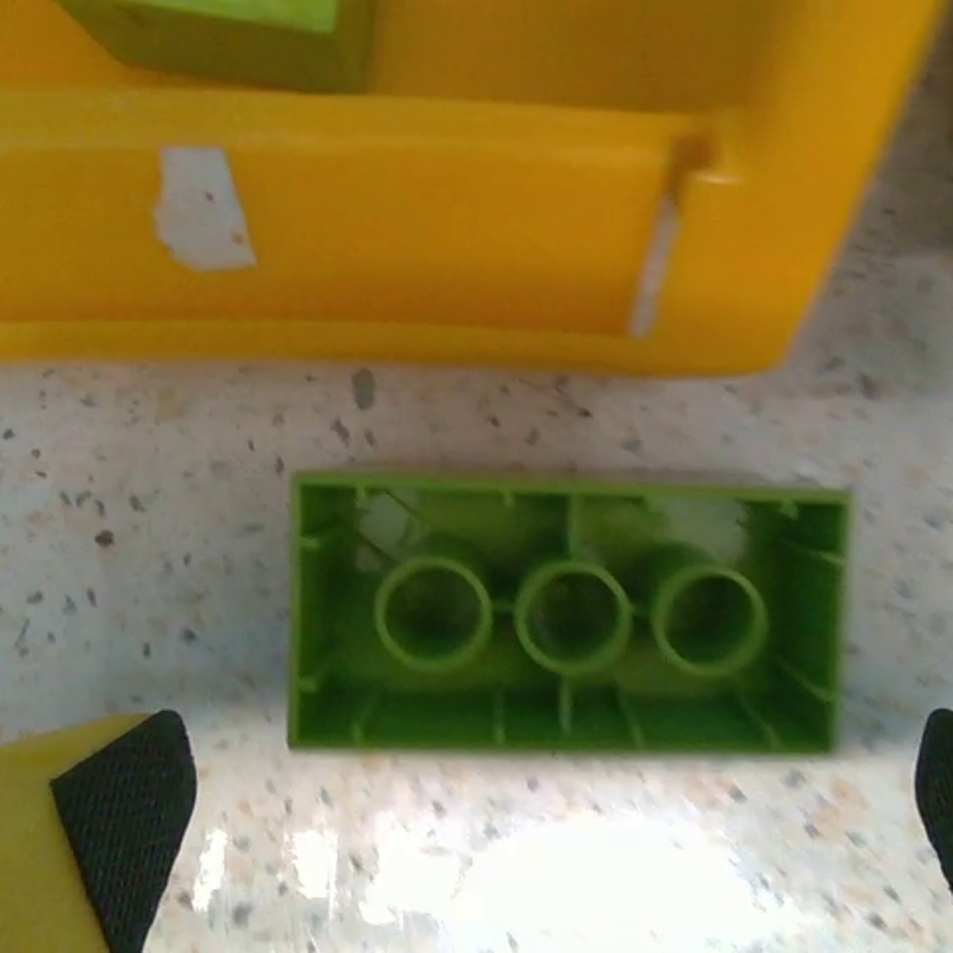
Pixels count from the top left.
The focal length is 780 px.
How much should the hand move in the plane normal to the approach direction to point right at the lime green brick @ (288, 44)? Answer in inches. 1.2 inches left; 3.0 inches up.
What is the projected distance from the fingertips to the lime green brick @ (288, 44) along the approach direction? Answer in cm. ~3.0 centimeters.
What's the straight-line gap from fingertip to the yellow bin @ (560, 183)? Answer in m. ~0.065 meters.
